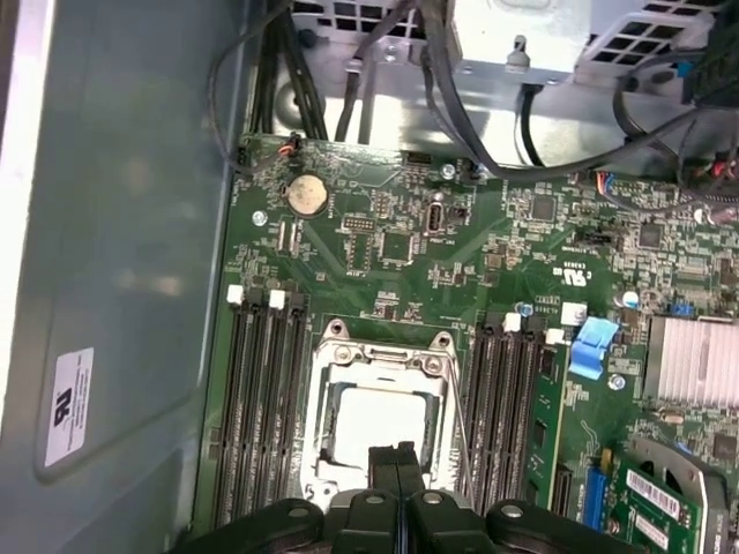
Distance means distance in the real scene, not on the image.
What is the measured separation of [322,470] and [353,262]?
10.6cm

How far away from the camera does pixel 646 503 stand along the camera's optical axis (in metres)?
0.194

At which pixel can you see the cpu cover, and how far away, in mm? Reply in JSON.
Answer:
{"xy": [382, 357], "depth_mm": 231}

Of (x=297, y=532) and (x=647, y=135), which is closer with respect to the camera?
(x=297, y=532)

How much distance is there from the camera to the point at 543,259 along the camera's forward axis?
9.39 inches

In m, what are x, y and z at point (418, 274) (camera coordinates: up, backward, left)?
(0.004, -0.238, -0.027)

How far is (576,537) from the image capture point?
0.096m

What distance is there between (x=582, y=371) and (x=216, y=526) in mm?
204

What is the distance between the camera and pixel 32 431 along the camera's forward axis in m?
0.112

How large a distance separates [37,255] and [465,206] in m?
0.191

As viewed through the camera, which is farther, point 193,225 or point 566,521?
point 193,225

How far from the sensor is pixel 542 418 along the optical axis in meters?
0.221

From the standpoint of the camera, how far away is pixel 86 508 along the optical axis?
0.464 ft

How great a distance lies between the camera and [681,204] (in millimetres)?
238

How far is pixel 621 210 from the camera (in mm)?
239

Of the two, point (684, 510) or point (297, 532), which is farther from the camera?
point (684, 510)

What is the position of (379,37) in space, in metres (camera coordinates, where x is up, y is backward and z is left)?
(0.128, -0.238, -0.006)

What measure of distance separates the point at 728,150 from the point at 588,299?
4.14 inches
